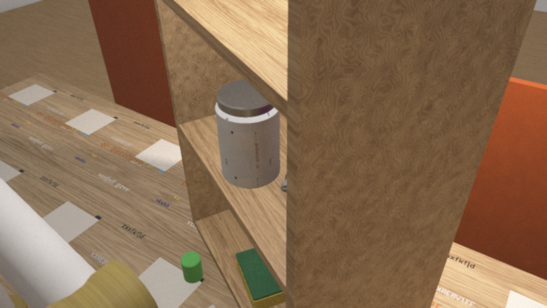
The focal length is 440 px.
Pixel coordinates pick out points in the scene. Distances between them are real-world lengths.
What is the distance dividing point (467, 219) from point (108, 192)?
91.5 cm

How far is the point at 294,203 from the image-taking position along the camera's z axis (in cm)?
39.8

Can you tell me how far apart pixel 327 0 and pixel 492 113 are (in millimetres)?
276

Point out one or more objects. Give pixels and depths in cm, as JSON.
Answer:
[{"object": "cylinder", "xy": [191, 267], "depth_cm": 78.4}, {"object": "jar", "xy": [247, 135], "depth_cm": 56.8}, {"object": "sponge", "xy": [258, 280], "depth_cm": 74.8}]

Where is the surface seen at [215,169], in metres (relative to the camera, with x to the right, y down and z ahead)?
(-0.089, 0.024, 0.668)

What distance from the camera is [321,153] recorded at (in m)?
0.375

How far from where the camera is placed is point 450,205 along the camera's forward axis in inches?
21.37

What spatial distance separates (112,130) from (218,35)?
0.866 metres

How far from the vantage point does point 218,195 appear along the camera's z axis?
0.908 metres

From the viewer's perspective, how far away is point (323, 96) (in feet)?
1.119

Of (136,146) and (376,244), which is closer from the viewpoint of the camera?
(376,244)

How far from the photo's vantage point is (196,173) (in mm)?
849

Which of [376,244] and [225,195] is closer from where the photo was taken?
[376,244]

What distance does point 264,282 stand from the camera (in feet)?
2.444

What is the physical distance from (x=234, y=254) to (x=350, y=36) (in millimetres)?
608

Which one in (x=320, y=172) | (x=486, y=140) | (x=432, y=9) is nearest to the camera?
(x=432, y=9)

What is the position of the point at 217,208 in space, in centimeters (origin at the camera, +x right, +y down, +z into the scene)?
(-12.0, 11.5, 92.5)

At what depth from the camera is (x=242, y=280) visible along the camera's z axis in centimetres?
79.2
